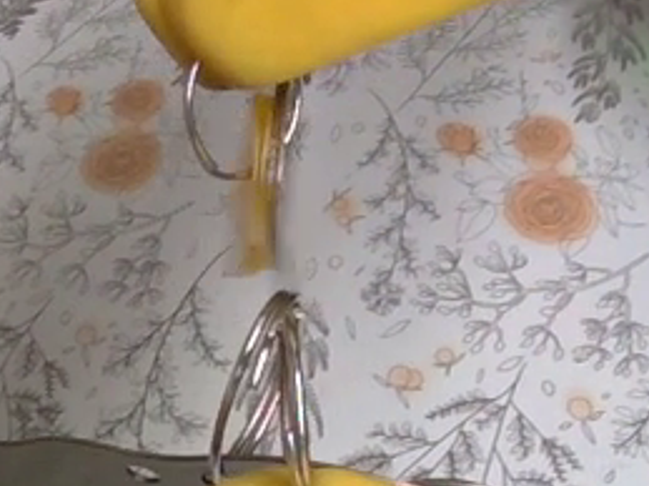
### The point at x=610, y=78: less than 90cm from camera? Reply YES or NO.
YES.

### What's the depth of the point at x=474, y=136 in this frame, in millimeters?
467mm.

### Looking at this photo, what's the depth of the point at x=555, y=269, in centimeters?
42cm.

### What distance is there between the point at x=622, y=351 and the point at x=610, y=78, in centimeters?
15cm.

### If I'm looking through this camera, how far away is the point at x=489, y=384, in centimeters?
39cm.

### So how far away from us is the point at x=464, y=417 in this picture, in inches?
15in.

